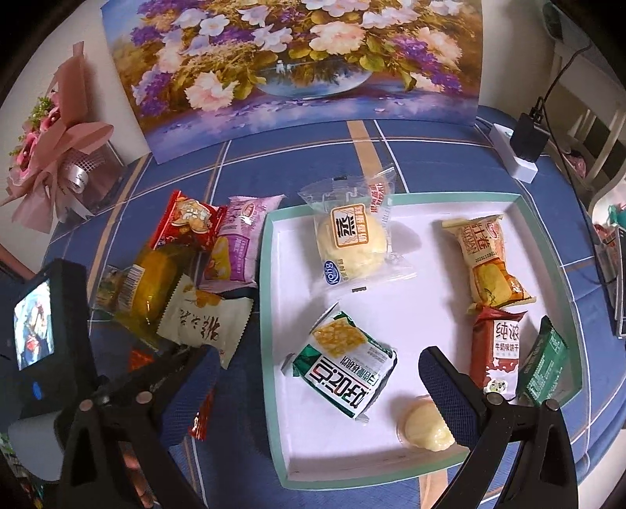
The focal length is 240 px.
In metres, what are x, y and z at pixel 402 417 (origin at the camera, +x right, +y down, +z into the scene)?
(0.065, 0.109, 0.153)

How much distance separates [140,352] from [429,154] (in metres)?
0.426

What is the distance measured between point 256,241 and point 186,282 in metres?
0.082

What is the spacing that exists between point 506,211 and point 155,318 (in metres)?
0.407

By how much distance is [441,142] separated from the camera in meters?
0.281

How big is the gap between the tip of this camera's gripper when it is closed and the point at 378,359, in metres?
0.050

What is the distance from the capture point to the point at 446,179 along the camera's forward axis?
0.815 feet

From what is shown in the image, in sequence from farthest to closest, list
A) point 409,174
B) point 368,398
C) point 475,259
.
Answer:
point 409,174
point 475,259
point 368,398

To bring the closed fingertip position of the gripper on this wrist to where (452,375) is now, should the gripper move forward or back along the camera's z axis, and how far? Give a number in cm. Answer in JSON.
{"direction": "back", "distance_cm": 5.4}

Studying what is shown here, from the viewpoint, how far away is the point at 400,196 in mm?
208

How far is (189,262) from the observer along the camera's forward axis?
239 mm

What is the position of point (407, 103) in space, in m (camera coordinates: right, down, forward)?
(0.141, -0.269, 0.287)

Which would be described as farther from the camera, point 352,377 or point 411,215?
point 411,215

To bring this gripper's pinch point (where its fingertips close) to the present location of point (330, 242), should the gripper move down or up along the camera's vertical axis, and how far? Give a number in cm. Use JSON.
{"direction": "up", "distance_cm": 6.0}

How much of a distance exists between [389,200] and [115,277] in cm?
32.1

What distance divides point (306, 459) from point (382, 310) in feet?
0.448

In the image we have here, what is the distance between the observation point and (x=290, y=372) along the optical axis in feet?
0.527

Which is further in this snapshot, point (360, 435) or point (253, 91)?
point (253, 91)

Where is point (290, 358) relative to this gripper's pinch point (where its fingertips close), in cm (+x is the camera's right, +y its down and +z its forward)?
(-2.0, 2.0, 2.9)

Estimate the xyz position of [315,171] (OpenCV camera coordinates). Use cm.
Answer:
(-0.2, -12.6, 27.2)

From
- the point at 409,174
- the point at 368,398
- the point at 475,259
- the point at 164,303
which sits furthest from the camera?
the point at 409,174

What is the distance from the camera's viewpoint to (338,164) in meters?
0.274

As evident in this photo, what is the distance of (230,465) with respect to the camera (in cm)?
14.7

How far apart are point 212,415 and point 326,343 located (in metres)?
0.123

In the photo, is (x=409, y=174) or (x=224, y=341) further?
(x=409, y=174)

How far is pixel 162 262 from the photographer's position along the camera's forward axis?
20.6cm

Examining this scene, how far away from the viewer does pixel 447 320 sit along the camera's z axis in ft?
0.590
